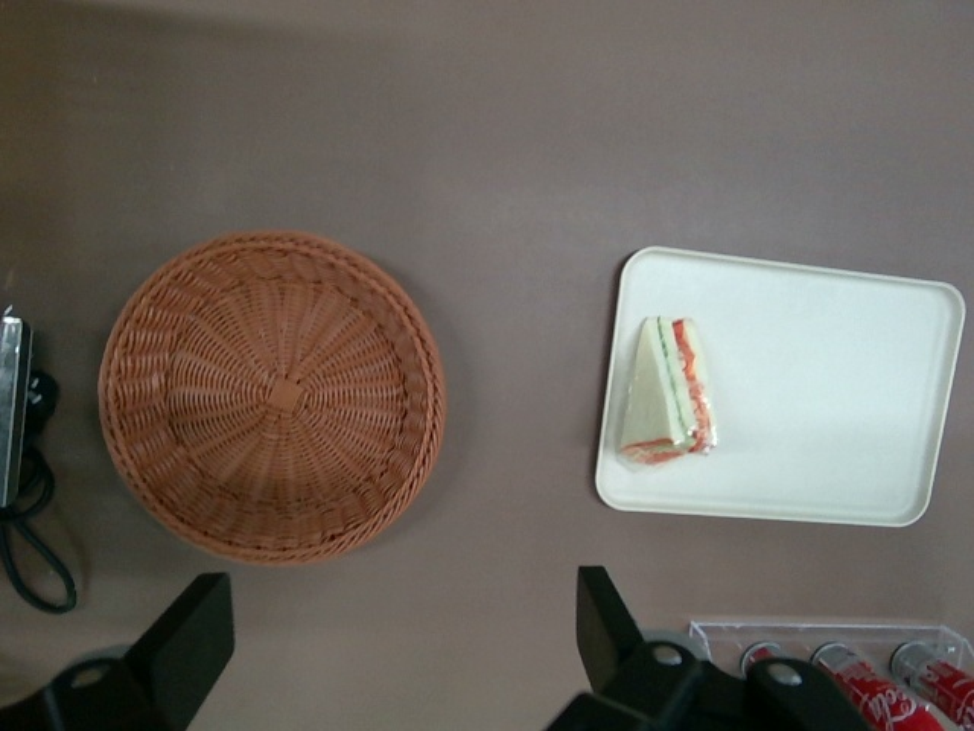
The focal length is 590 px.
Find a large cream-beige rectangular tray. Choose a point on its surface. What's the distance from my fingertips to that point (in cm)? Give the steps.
Where the fingertips would meet: pixel (447, 562), depth: about 16.3 cm
Large cream-beige rectangular tray: pixel (853, 381), depth: about 62.0 cm
Ahead = object depth - fingertip depth = 62.0 - 16.3 = 45.7 cm
Right of the fingertips: about 39.4 cm
Down from the fingertips: about -4.4 cm
Total distance = sqrt(ahead^2 + right^2 + down^2) = sqrt(45.7^2 + 39.4^2 + (-4.4)^2) = 60.5 cm
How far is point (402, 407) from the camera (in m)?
0.56
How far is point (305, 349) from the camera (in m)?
0.55
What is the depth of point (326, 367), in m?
0.55
